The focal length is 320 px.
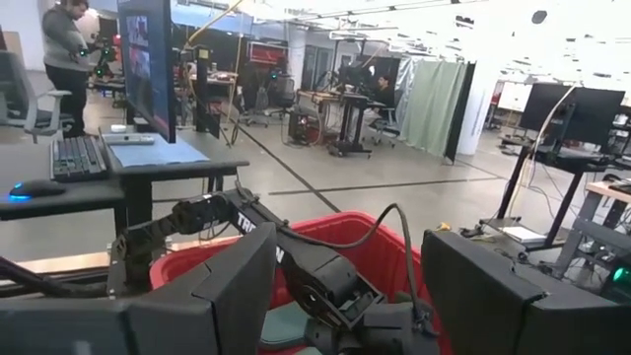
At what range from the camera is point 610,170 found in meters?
2.638

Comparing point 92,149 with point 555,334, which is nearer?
point 555,334

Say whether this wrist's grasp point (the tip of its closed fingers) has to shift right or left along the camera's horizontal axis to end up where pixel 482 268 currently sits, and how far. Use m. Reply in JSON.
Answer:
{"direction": "right", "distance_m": 0.026}

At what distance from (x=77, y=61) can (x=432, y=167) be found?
15.886 ft

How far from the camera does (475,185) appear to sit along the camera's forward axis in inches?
182.00

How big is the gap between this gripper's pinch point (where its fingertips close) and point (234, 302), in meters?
0.051

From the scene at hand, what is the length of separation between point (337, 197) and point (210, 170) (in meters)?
2.503

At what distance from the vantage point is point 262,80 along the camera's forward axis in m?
5.930

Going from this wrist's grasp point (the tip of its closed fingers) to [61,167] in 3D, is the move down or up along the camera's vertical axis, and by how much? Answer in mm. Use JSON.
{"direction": "up", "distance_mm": 60}

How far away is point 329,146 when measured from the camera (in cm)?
528.6

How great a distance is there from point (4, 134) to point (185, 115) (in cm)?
283.3

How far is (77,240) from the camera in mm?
2211

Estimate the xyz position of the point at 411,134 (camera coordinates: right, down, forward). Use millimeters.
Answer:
(1857, -877, 6224)

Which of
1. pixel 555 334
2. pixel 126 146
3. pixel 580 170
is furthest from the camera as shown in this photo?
pixel 580 170

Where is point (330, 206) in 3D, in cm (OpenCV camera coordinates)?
(15.0, 28.0, 332.8)

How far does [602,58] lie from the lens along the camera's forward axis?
11.785ft

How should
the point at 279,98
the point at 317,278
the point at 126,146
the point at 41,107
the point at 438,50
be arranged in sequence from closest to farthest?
the point at 317,278 → the point at 126,146 → the point at 41,107 → the point at 438,50 → the point at 279,98

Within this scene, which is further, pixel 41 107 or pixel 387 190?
pixel 387 190

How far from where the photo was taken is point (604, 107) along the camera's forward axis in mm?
2432

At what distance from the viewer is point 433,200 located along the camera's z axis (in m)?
3.860

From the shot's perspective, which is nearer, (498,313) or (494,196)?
(498,313)

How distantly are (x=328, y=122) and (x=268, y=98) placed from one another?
4.256ft

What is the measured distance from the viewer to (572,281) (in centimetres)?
255.4

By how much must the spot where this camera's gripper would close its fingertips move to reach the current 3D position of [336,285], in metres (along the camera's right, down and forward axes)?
(0.013, 0.102, 0.255)

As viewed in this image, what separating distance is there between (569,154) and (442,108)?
322.0 cm

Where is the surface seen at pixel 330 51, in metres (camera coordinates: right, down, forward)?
(0.270, -2.382, 5.943)

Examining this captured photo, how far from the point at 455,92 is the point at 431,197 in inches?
92.54
